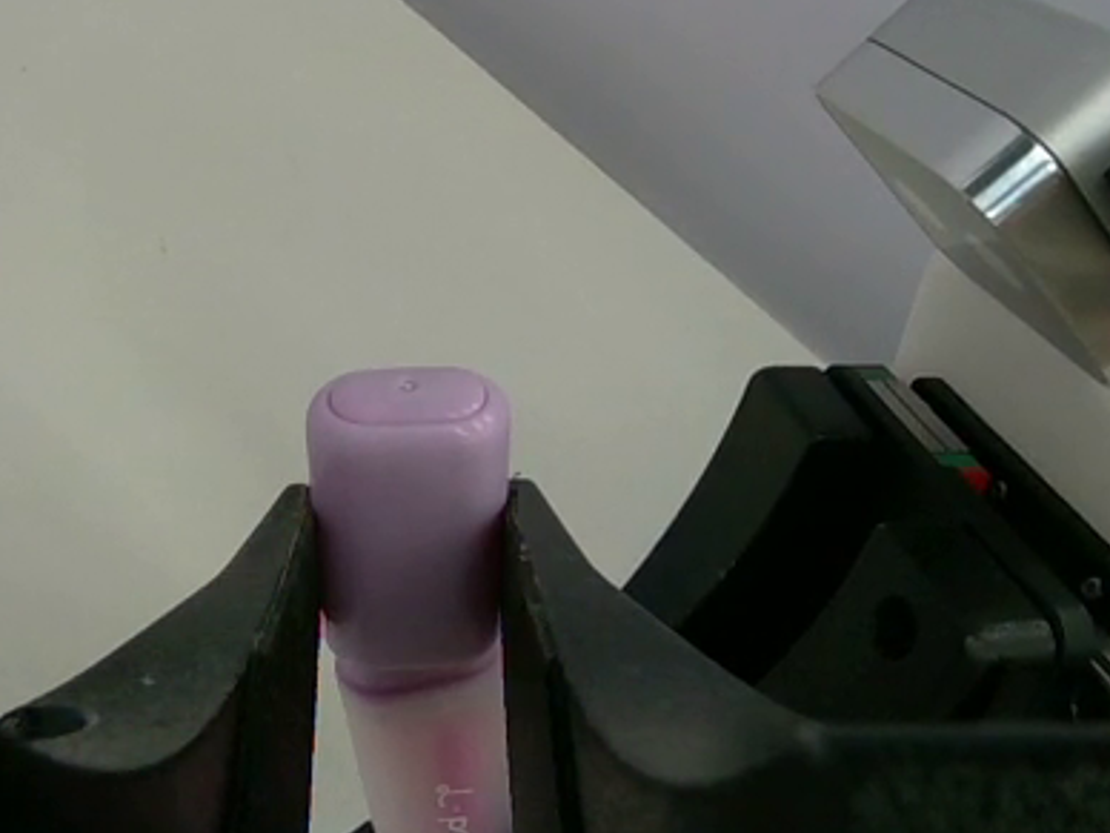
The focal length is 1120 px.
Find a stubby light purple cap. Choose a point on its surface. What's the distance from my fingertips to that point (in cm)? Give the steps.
Where the fingertips would meet: pixel (406, 508), depth: about 14.9 cm
Stubby light purple cap: pixel (407, 442), depth: about 12.6 cm
Forward = object depth - fingertip depth = 12.6 - 14.9 = -2.3 cm
Right of the fingertips: about 0.0 cm
Down from the fingertips: about -1.0 cm
Total distance = sqrt(forward^2 + right^2 + down^2) = sqrt((-2.3)^2 + 0.0^2 + (-1.0)^2) = 2.5 cm
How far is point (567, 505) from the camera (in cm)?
53.7
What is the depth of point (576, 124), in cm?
77.8
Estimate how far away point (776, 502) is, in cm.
16.2
